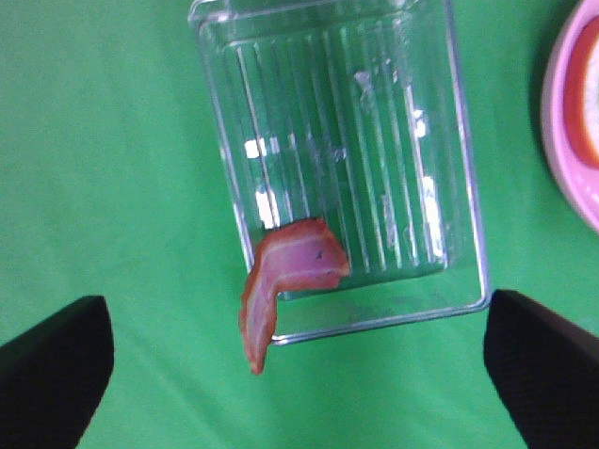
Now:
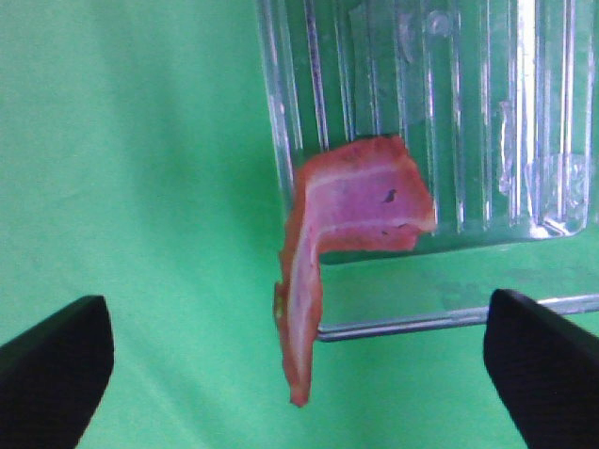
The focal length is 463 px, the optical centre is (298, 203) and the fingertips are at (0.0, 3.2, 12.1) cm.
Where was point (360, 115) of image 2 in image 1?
[296, 207]
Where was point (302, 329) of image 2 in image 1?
[259, 337]
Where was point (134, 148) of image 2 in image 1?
[154, 235]
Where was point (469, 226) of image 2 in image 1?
[373, 270]
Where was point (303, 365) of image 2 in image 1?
[259, 354]
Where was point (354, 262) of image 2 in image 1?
[302, 297]
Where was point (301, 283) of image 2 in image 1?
[258, 311]
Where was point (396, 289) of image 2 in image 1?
[328, 311]
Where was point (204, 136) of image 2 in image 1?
[198, 226]
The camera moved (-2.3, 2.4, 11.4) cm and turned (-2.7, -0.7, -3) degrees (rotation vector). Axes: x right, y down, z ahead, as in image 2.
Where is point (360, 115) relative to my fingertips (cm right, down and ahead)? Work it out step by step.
Same point in image 1: (296, 207)
Lens distortion: small
Corrected for the turn = (296, 207) rotated by (2.7, 0.7, 3) degrees = (302, 185)
Disparity in y = 185 - 115 = 70 px
Pixels from centre = 185 - 203 = -18 px
Depth = (focal length × move down - pixels from centre × move ahead) / disparity = (463 × 2.4 - (-18) × 11.4) / 70 = (1111.2 - (-205.2)) / 70 = 1316.4 / 70 = 18.8 cm
Right of the camera = (x - centre x) × depth / focal length = (360 - 298) × 18.8 / 463 = 2.5 cm
Down from the camera = (y - centre y) × depth / focal length = (115 - 203) × 18.8 / 463 = -3.6 cm
Offset = (right, down, depth) - fingertips = (2.5, -3.6, 18.8) - (0.0, 3.2, 12.1) = (2.5, -6.8, 6.7) cm
Is that point where the fingertips would close? no
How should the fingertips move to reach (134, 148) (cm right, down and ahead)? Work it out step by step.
Same point in image 1: (154, 235)
Lens distortion: small
Corrected for the turn = (154, 235) rotated by (2.7, 0.7, 3) degrees = (160, 206)
Disparity in y = 206 - 148 = 58 px
Pixels from centre = 206 - 203 = 3 px
Depth = (focal length × move down - pixels from centre × move ahead) / disparity = (463 × 2.4 - 3 × 11.4) / 58 = (1111.2 - 34.2) / 58 = 1077 / 58 = 18.6 cm
Right of the camera = (x - centre x) × depth / focal length = (134 - 298) × 18.6 / 463 = -6.6 cm
Down from the camera = (y - centre y) × depth / focal length = (148 - 203) × 18.6 / 463 = -2.2 cm
Offset = (right, down, depth) - fingertips = (-6.6, -2.2, 18.6) - (0.0, 3.2, 12.1) = (-6.6, -5.4, 6.5) cm
Is that point where the fingertips would close? no
